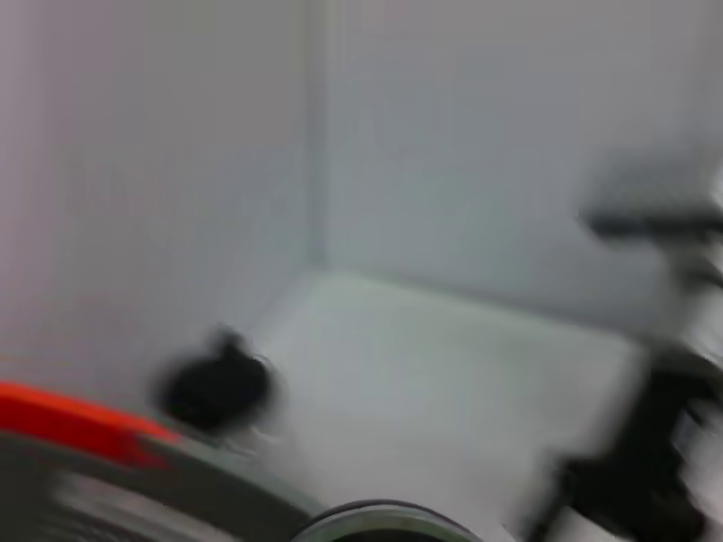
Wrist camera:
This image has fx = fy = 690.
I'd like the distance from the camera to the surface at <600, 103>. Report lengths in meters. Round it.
Roughly 0.69 m.
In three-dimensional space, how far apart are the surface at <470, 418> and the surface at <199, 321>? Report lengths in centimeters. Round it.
Straight line: 26 cm.
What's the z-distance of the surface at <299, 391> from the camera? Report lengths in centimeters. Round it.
Its depth is about 65 cm.
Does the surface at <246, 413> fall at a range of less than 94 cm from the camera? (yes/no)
Yes.
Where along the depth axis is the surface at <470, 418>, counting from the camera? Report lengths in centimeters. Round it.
Close to 63 cm.
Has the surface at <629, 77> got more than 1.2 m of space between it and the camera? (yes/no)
No.
